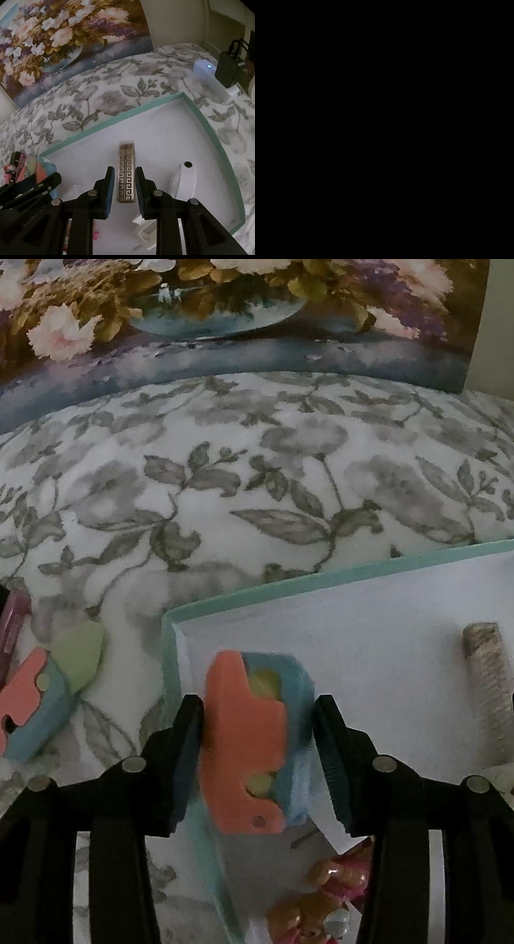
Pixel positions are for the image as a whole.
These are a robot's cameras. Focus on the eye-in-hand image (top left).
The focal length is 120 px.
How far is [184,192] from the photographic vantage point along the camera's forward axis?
0.10 meters

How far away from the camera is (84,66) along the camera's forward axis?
0.33 metres

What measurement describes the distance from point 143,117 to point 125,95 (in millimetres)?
71

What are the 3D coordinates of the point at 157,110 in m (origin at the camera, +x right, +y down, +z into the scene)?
(0.049, -0.028, 0.194)

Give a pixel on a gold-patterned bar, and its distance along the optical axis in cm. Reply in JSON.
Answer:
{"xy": [126, 172], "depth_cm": 14.9}

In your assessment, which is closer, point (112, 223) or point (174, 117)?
point (112, 223)

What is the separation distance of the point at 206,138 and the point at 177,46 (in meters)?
0.34

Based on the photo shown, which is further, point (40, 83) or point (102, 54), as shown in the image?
point (40, 83)

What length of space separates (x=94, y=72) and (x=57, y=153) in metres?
0.24

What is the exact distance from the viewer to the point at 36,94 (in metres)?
0.36

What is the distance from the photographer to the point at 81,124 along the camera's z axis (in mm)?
229

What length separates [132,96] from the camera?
0.768 feet

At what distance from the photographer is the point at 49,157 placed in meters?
0.20

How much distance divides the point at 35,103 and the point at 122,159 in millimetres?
405

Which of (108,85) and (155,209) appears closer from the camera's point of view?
(155,209)

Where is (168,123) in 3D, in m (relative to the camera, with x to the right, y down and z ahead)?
(0.066, -0.007, 0.184)

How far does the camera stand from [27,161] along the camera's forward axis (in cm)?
22.7

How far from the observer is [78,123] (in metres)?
0.23
